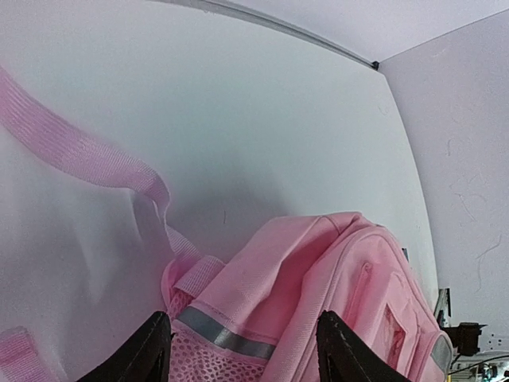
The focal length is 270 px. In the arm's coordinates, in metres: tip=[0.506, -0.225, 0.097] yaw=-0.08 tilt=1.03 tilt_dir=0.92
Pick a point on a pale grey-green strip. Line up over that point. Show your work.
Pale grey-green strip: pixel (193, 317)
Where the gripper would land: (196, 313)
Offset right in the image ≈ -0.001 m
Offset up in the image ≈ -0.002 m
Image right, in the arm's axes = (cos(yaw), sin(yaw)) = (cos(-0.08), sin(-0.08)) = (0.997, -0.080)
Image up, in the arm's axes = (-sin(yaw), cos(yaw)) = (0.080, 0.997)
Move = offset right · image right + offset up · image up = -0.001 · (0.997, -0.080) + (-0.002) · (0.080, 0.997) = (-0.001, -0.002) m
New position = tip + move = (0.506, -0.225) + (-0.001, -0.002) = (0.505, -0.227) m
Distance to move = √((-0.001)² + (-0.002)²) = 0.002 m
Already lined up (within 0.02 m)? 0.002 < 0.02, so yes
